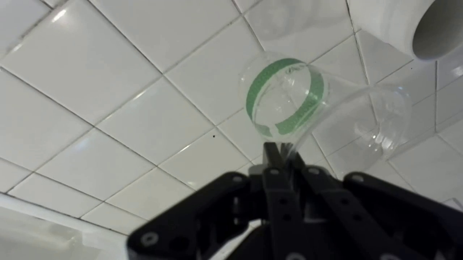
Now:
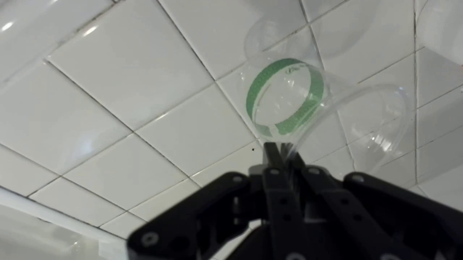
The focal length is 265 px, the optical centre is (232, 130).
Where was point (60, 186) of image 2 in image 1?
[35, 181]
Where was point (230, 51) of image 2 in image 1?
[171, 45]
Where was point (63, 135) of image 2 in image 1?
[28, 134]
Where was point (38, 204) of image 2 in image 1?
[17, 200]
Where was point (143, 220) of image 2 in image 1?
[122, 210]
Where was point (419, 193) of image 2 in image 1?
[392, 168]
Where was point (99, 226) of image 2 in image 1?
[79, 217]
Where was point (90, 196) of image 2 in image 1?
[65, 189]
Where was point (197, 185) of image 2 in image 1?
[167, 174]
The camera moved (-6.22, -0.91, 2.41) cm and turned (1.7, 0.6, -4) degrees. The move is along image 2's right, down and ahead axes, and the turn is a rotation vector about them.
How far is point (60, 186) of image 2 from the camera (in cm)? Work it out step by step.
Match in image 1: (35, 181)
Lens distortion: small
With the camera's turn undone = (35, 181) rotated by (-1.7, -0.6, 4) degrees = (26, 175)
Parallax in x = 26 − 60 = -34 px
Pixels from centre = 26 − 232 = -206 px
Depth = (focal length × move right − pixels from centre × move ahead) ÷ parallax = (265 × (-6.22) − (-206) × 2.41) ÷ (-34) = (-1648.3 − (-496.46)) ÷ (-34) = -1151.84 ÷ (-34) = 33.9 cm
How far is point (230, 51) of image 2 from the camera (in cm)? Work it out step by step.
Match in image 1: (171, 45)
Lens distortion: small
With the camera's turn undone = (171, 45) rotated by (-1.7, -0.6, 4) degrees = (174, 49)
Parallax in x = 174 − 230 = -56 px
Pixels from centre = 174 − 232 = -58 px
Depth = (focal length × move right − pixels from centre × move ahead) ÷ parallax = (265 × (-6.22) − (-58) × 2.41) ÷ (-56) = (-1648.3 − (-139.78)) ÷ (-56) = -1508.52 ÷ (-56) = 26.9 cm
